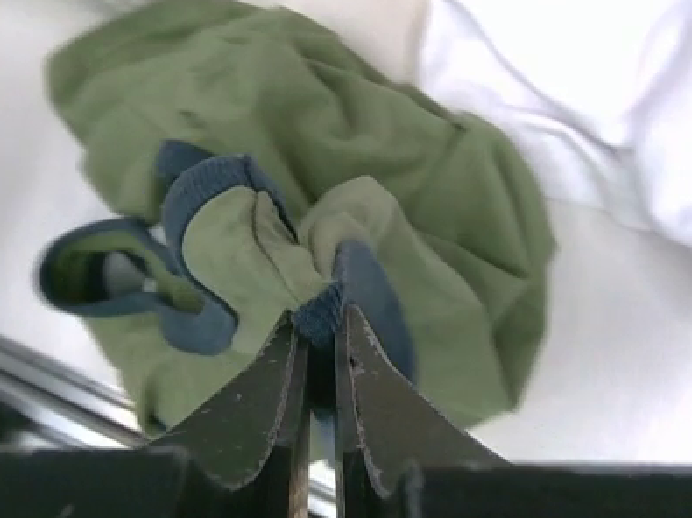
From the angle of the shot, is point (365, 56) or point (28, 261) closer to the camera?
point (365, 56)

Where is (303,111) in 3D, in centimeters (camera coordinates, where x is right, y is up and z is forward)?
(-2.0, 7.0, 32.3)

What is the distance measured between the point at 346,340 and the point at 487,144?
0.724ft

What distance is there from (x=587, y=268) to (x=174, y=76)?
0.249 metres

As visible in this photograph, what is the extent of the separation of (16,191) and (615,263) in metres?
0.377

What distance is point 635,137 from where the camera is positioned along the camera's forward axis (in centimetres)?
30.8

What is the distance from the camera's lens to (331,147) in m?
0.316

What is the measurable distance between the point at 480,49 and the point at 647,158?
0.325 ft

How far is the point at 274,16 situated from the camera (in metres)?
0.365

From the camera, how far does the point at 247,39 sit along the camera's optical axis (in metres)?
0.338

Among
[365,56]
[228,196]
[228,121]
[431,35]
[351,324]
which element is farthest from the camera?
[365,56]

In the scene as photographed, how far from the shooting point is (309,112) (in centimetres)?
32.2

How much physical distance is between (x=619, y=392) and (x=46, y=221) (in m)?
0.361

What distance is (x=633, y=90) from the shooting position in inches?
12.22

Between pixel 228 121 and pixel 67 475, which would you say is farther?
pixel 228 121

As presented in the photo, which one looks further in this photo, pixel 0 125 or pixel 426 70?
pixel 0 125

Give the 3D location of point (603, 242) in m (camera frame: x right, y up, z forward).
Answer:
(0.139, 0.009, 0.371)

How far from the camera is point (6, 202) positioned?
1.487 ft

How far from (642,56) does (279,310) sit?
0.246 metres

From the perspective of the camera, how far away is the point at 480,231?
0.326 meters

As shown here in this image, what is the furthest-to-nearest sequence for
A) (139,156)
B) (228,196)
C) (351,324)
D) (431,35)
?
(139,156) → (431,35) → (228,196) → (351,324)

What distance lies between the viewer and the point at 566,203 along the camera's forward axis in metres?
0.376

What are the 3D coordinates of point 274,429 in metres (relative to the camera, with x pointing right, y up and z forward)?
(-0.009, -0.021, 0.084)
